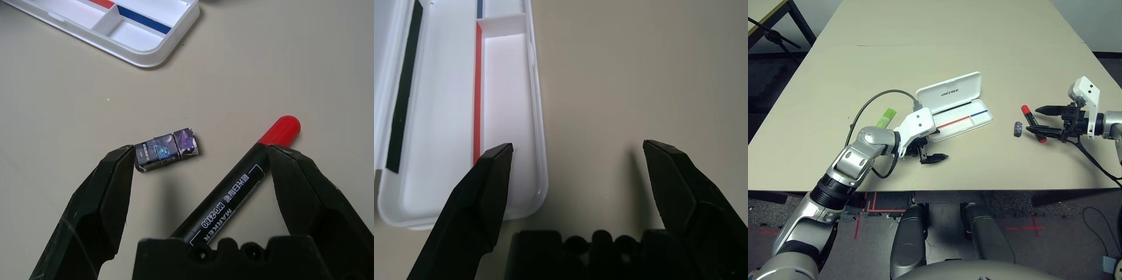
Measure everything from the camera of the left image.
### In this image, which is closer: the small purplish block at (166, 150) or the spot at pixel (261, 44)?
The small purplish block at (166, 150).

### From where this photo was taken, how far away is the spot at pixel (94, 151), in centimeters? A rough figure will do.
Approximately 17 centimeters.

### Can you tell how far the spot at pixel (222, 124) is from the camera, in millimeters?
Approximately 171 millimeters.

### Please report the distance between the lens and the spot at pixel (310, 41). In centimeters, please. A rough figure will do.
Approximately 19 centimeters.

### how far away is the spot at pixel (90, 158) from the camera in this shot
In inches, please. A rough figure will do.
Approximately 6 inches.

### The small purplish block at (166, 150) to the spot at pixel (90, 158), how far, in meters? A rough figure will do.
Approximately 0.06 meters.

